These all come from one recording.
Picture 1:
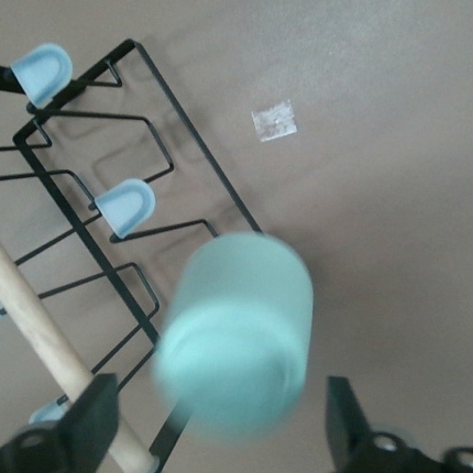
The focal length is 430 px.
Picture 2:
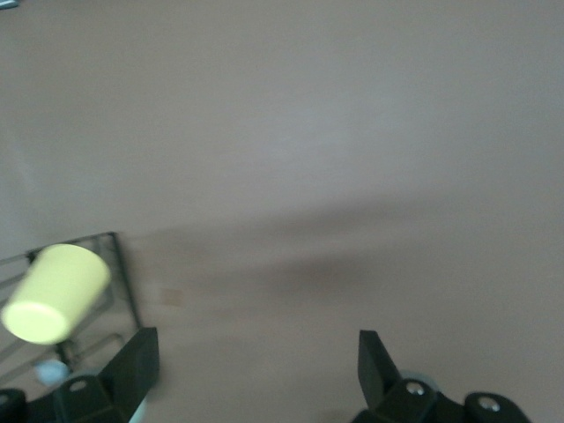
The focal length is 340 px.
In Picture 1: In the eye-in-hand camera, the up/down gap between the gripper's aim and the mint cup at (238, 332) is 0.5 inches up.
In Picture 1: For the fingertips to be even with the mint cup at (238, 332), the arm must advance 1.2 inches.
